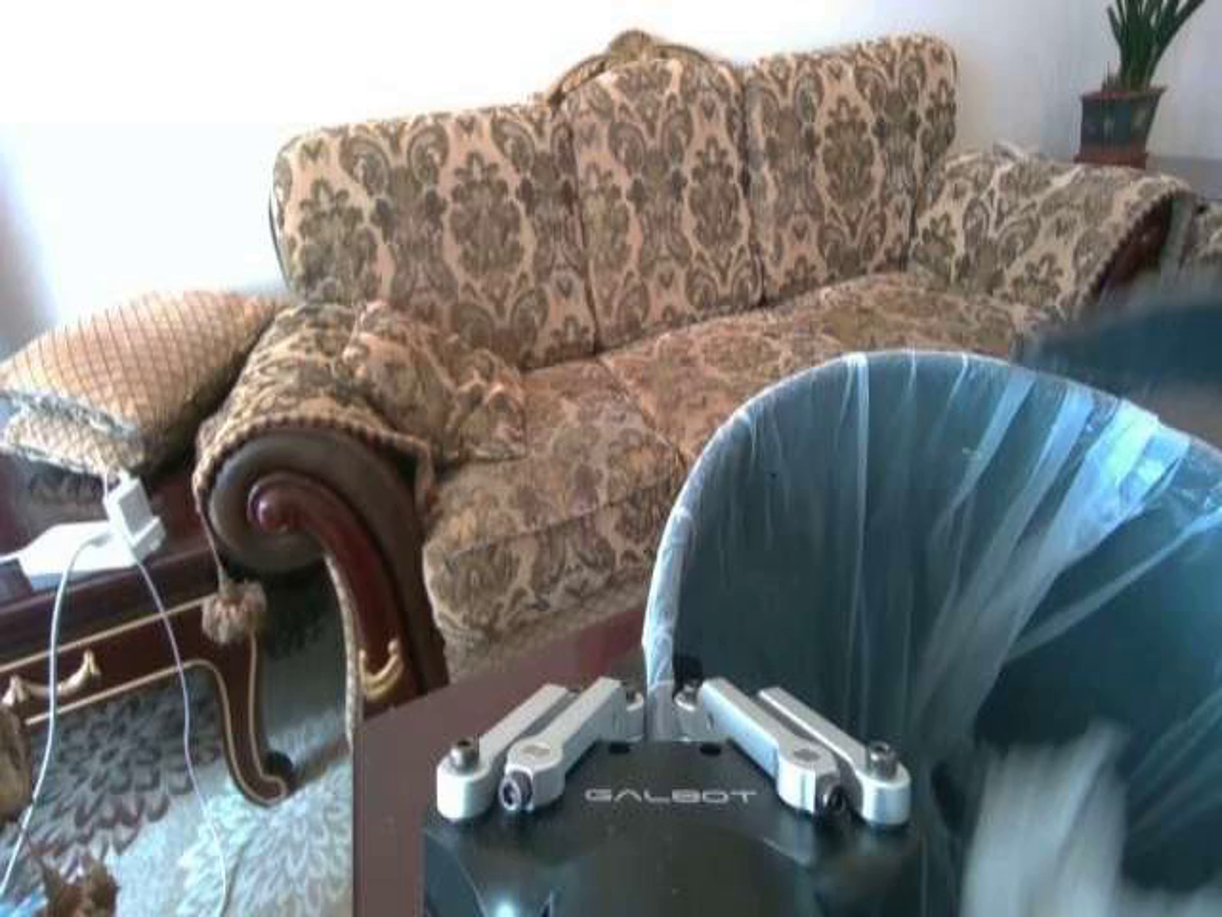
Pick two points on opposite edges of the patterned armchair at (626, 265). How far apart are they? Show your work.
True span ≈ 224.8 cm
Opposite edges: (218, 536), (949, 52)
Span in pixels = √((949 - 218)² + (536 - 52)²) = 877 px
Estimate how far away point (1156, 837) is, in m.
0.238
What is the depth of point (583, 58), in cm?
190.9
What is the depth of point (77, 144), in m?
1.565
